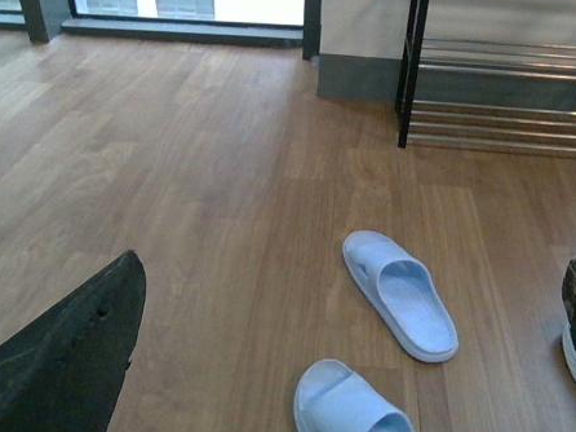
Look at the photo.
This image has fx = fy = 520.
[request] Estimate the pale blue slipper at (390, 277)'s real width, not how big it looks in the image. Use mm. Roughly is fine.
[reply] ~91mm
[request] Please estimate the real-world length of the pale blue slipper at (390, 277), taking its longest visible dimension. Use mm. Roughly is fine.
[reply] ~224mm
